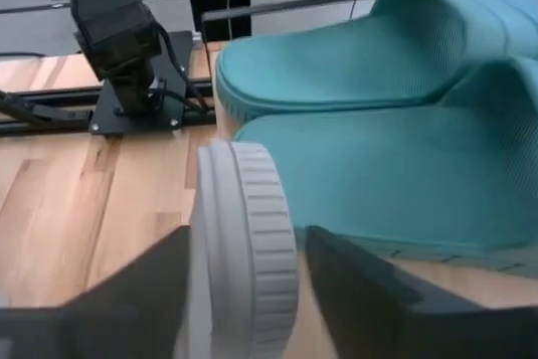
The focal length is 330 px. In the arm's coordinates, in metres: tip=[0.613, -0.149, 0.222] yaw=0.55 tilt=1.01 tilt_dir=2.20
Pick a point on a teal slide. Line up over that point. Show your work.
Teal slide: at (417, 178)
Going straight down, the gripper lands at: (253, 235)
Gap right in the picture ~ 0.090 m
Gap up in the picture ~ 0.057 m
Picture right, in the arm's axes = (cos(yaw), sin(yaw)) = (cos(0.55), sin(0.55)) = (0.853, 0.523)
Picture up, in the arm's axes = (-sin(yaw), cos(yaw)) = (-0.523, 0.853)
Move = gap right * picture right + gap up * picture up = 0.090 * (0.853, 0.523) + 0.057 * (-0.523, 0.853) = (0.047, 0.096) m
Goal = tip + move = (0.613, -0.149) + (0.047, 0.096) = (0.660, -0.053) m
Length of the move = sqrt(0.047**2 + 0.096**2) = 0.107 m
Lined up to begin with (within 0.02 m)? 0.107 >= 0.02, so no
